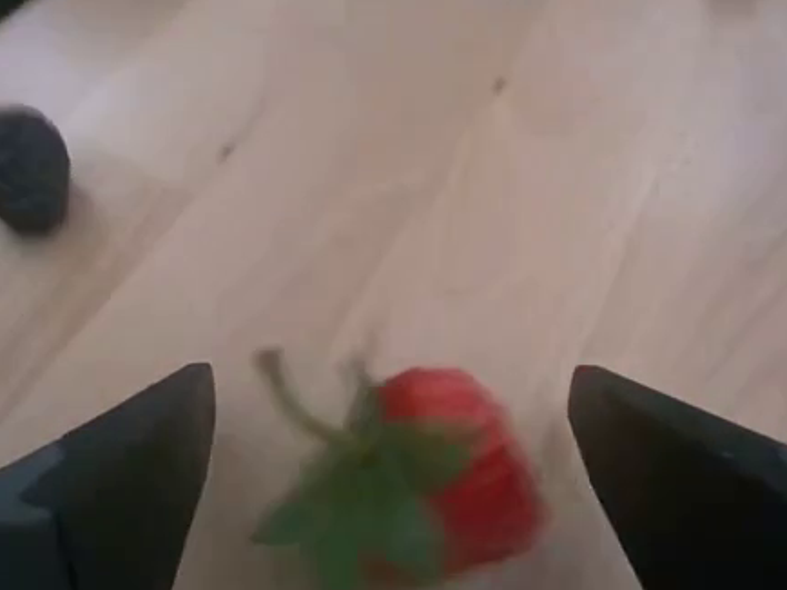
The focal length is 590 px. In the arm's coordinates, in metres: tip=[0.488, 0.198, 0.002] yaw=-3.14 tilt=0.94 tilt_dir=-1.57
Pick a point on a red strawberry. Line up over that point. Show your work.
Red strawberry: pixel (446, 469)
Going straight down, the gripper lands at: (384, 404)
Error right in the image ≈ 0.008 m
Error up in the image ≈ -0.016 m
Image right, in the arm's axes = (cos(yaw), sin(yaw)) = (cos(-3.14), sin(-3.14)) = (-1.000, -0.002)
Image up, in the arm's axes = (-sin(yaw), cos(yaw)) = (0.002, -1.000)
Move = error right × image right + error up × image up = 0.008 × (-1.000, -0.002) + (-0.016) × (0.002, -1.000) = (-0.008, 0.016) m
Target = tip + move = (0.488, 0.198) + (-0.008, 0.016) = (0.480, 0.214) m
Length of the move = √((-0.008)² + 0.016²) = 0.018 m
Lined up before the move (within 0.02 m)? 0.018 < 0.02, so yes
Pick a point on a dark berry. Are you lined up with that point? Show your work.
Dark berry: pixel (15, 162)
Going straight down, the gripper lands at: (384, 404)
Error right in the image ≈ -0.077 m
Error up in the image ≈ 0.048 m
Image right, in the arm's axes = (cos(yaw), sin(yaw)) = (cos(-3.14), sin(-3.14)) = (-1.000, -0.002)
Image up, in the arm's axes = (-sin(yaw), cos(yaw)) = (0.002, -1.000)
Move = error right × image right + error up × image up = -0.077 × (-1.000, -0.002) + 0.048 × (0.002, -1.000) = (0.077, -0.048) m
Target = tip + move = (0.488, 0.198) + (0.077, -0.048) = (0.565, 0.150) m
Length of the move = √(0.077² + (-0.048)²) = 0.091 m
Lined up (within 0.02 m)? 0.091 ≥ 0.02, so no
